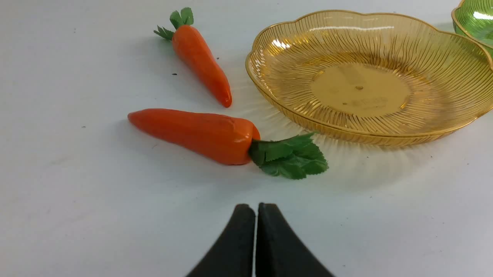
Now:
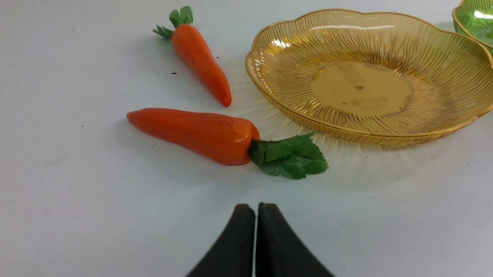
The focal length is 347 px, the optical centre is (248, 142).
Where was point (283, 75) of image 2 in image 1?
[283, 75]
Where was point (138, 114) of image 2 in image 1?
[138, 114]
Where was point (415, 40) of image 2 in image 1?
[415, 41]
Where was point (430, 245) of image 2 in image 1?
[430, 245]
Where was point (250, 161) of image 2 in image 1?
[250, 161]
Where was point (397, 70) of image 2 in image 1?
[397, 70]
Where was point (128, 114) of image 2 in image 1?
[129, 115]
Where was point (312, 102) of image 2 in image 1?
[312, 103]
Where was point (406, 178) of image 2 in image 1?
[406, 178]
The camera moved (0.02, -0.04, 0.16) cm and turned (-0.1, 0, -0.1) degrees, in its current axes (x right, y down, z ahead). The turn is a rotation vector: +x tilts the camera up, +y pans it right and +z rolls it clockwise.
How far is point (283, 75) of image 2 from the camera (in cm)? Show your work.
Same point in image 1: (283, 75)
Lens distortion: small
Corrected for the turn = (283, 75) rotated by (0.1, 0, 0.1) degrees = (283, 74)
Disparity in y = 74 − 75 = -1 px, too small to triangulate
Depth ≈ 39.4 cm
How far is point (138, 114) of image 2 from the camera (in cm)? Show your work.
Same point in image 1: (138, 114)
Lens distortion: small
Corrected for the turn = (138, 114) rotated by (0.1, 0, 0.1) degrees = (138, 113)
Disparity in y = 113 − 114 = -1 px, too small to triangulate
Depth ≈ 34.1 cm
